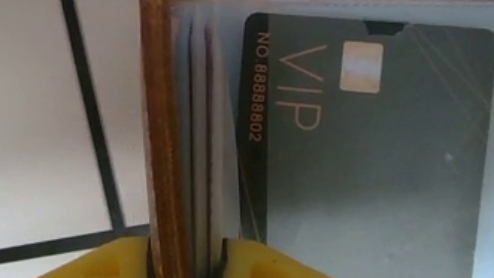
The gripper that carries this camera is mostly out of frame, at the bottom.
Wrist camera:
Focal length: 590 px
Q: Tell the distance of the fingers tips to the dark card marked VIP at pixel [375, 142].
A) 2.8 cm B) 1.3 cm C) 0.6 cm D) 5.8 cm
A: D) 5.8 cm
